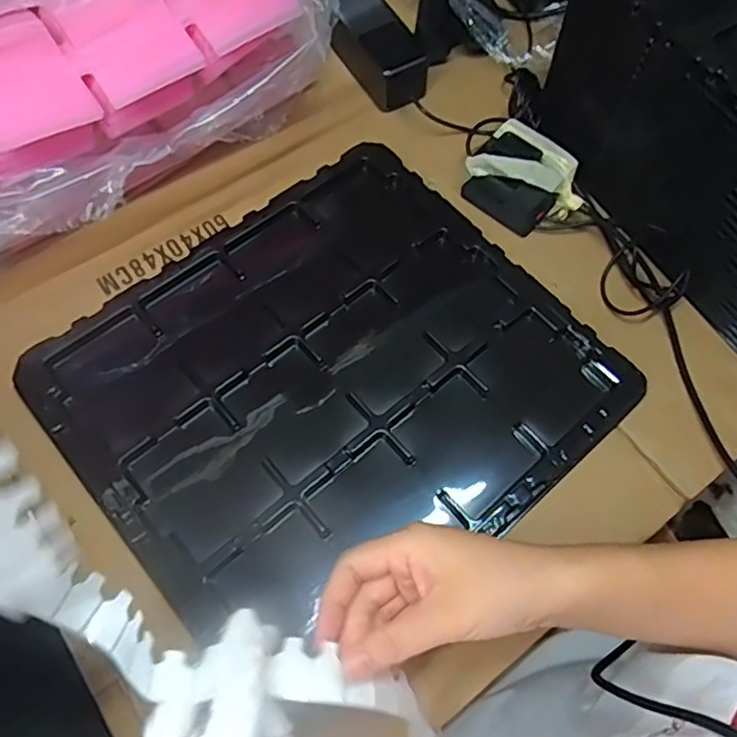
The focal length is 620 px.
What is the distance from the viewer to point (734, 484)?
1.111 meters

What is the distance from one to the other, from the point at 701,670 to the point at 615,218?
38.8cm

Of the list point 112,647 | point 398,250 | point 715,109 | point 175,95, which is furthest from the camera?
point 398,250

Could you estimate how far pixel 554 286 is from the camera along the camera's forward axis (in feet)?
1.785

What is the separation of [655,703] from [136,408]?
1.292 feet

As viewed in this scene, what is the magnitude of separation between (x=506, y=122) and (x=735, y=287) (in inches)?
9.65

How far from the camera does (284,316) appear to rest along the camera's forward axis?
20.60 inches

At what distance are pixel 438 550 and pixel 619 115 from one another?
39.3 centimetres

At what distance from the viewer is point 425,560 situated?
1.105 ft

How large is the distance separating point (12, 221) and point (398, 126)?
34.4 cm

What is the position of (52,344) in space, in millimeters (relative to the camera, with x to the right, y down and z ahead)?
(-244, -19, 490)

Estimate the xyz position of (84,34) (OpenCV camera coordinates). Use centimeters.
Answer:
(-19.9, -23.4, 44.4)

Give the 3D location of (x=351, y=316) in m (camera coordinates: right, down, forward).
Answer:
(-0.014, -0.044, 0.522)

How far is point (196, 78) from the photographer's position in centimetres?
48.2

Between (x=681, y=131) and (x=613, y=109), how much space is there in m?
0.070

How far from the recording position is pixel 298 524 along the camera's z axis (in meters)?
0.465

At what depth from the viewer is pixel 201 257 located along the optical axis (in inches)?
20.80

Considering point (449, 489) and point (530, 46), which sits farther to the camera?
point (530, 46)

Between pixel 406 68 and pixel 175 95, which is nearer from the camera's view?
pixel 175 95

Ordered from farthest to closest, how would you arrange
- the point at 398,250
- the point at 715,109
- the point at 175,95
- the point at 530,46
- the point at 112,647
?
the point at 530,46
the point at 398,250
the point at 175,95
the point at 715,109
the point at 112,647

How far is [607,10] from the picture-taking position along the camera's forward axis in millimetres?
464

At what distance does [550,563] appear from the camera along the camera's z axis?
0.330 meters

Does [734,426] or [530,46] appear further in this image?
[530,46]
